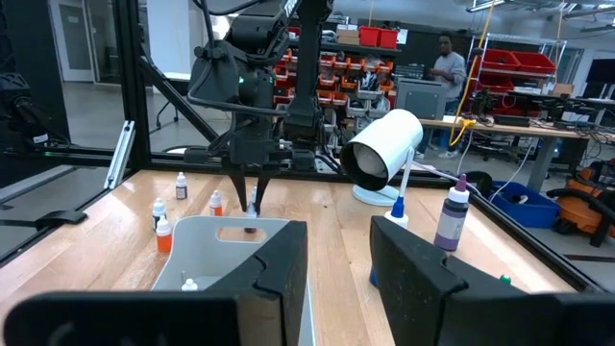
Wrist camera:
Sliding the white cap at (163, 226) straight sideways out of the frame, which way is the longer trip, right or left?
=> right
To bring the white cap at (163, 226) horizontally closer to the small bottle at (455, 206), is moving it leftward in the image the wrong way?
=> yes
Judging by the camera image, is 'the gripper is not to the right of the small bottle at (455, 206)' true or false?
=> true
